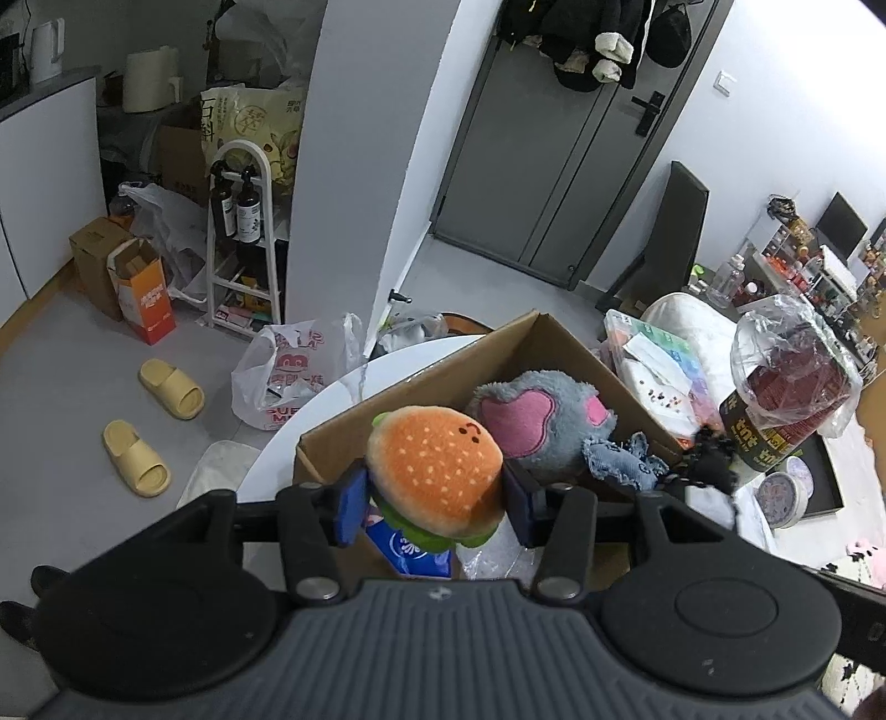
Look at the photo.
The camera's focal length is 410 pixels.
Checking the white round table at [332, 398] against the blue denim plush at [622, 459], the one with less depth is the blue denim plush.
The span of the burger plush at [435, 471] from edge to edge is 4 cm.
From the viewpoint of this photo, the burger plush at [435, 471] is 13 cm away.
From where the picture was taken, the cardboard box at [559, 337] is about 29 cm away.
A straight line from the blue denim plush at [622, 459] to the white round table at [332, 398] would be 21 cm long.
